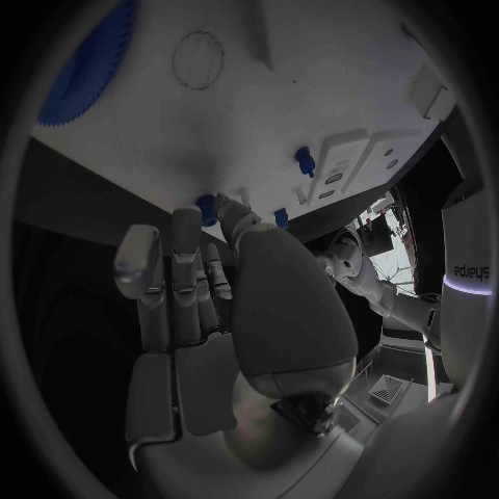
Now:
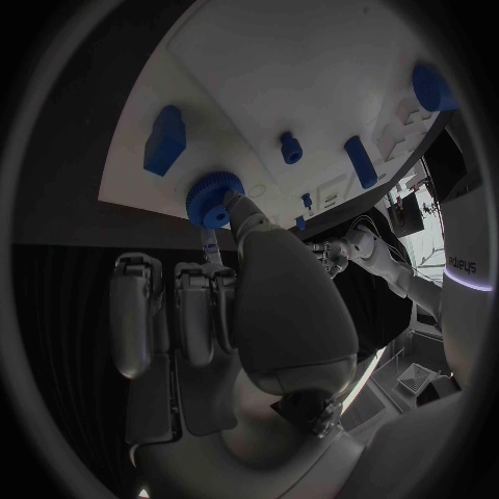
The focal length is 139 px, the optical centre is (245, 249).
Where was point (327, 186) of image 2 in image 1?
[341, 142]
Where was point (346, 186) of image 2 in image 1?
[355, 164]
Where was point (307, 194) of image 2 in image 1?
[306, 150]
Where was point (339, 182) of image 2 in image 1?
[357, 141]
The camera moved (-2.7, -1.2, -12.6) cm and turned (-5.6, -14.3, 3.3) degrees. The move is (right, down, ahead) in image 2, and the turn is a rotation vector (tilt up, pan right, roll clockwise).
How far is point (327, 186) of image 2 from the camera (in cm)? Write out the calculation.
In image 1: (341, 142)
Lens distortion: too large to triangulate
Depth ≈ 18.9 cm
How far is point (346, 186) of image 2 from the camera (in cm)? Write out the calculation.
In image 1: (355, 164)
Lens distortion: too large to triangulate
Depth ≈ 21.0 cm
